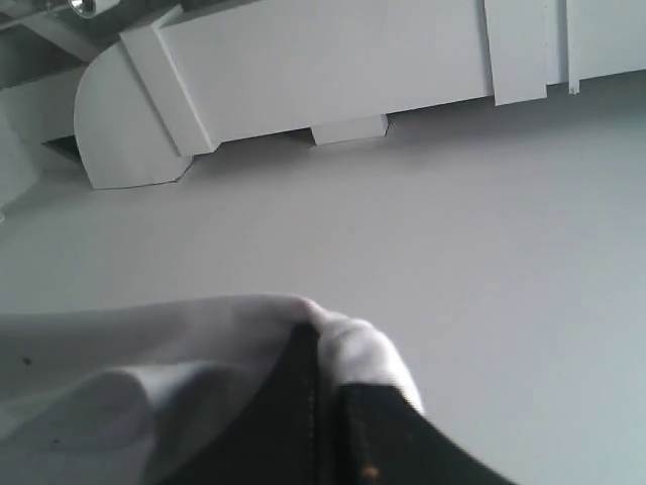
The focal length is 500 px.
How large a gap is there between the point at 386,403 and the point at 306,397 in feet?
0.043

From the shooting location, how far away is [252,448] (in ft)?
0.226

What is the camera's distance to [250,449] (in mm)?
69

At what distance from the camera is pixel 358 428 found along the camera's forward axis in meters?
0.074

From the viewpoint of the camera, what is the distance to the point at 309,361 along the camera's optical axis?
9.7 centimetres

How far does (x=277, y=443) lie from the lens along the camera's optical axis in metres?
0.070

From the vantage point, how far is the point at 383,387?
87mm

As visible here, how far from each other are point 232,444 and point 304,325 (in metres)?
0.047

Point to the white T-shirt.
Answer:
[152, 345]

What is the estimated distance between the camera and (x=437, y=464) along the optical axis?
0.213ft

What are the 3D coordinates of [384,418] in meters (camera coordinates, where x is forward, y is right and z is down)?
(0.077, 0.010, 0.030)

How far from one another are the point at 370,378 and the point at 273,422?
0.022 meters

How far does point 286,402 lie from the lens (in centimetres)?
8.2

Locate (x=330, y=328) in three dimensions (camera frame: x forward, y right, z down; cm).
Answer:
(10.7, 0.2, 2.3)
